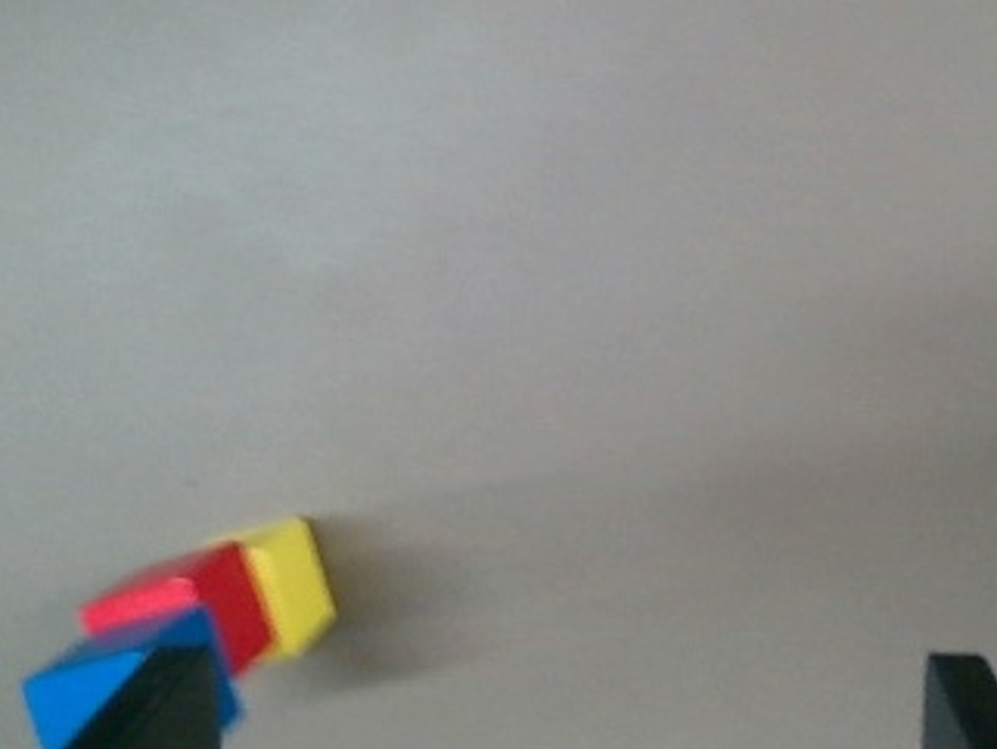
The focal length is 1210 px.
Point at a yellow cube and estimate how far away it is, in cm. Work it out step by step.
Pixel: (287, 567)
Opposite edges: (265, 525), (307, 649)
Apparent size = sqrt((307 - 265)^2 + (649 - 525)^2) = 131 px
Physical size ≈ 5.8 cm
Distance = focal length * physical size / apparent size = 1210 * 5.8 / 131 = 53.6 cm
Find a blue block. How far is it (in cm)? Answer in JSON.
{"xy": [66, 694], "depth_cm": 42.7}
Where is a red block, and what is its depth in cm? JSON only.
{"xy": [209, 576], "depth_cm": 48.4}
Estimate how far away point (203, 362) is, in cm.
55.9
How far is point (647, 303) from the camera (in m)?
0.540
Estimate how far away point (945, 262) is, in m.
0.527
